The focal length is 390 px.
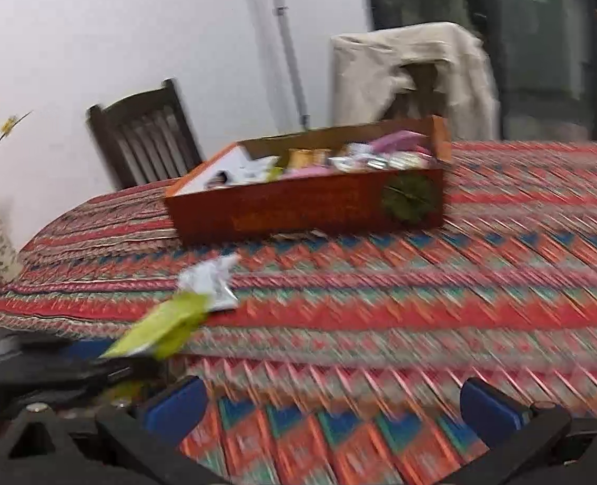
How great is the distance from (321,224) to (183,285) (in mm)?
158

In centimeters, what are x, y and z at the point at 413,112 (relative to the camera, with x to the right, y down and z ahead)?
(37.8, -44.7, 123.5)

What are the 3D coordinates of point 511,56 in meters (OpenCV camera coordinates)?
(1.060, -1.006, 1.649)

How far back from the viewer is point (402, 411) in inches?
8.11

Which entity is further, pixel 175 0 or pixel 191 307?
pixel 175 0

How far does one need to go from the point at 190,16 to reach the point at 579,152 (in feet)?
4.603

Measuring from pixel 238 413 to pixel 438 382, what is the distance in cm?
13.0

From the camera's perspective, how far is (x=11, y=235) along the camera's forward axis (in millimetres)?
717

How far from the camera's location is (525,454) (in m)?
0.058

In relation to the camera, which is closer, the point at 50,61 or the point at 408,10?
the point at 50,61

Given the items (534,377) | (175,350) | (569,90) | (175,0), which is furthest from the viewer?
(569,90)

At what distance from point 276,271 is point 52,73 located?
0.896 m

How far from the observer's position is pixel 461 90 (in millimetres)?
1110

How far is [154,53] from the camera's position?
3.805 ft

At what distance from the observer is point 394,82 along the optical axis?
119.0cm

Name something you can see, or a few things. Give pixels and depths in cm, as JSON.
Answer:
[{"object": "silver packet", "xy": [209, 279], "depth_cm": 34.7}, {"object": "snack box", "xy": [306, 207], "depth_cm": 41.1}]

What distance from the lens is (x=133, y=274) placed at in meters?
0.456

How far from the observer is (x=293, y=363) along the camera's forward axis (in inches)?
10.42
